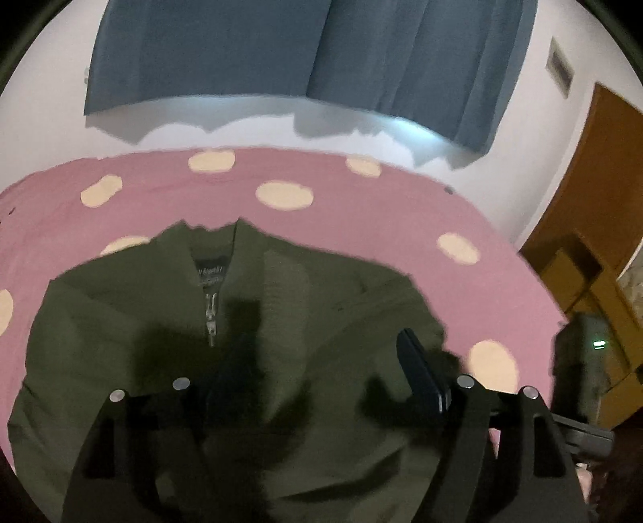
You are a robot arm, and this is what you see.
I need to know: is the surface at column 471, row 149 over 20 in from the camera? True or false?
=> True.
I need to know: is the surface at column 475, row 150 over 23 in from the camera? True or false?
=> True.
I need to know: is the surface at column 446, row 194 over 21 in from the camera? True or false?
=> True.
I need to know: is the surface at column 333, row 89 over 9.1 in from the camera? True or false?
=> True.
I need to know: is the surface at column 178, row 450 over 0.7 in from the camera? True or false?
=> True.
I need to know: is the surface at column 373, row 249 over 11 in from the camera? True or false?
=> True.
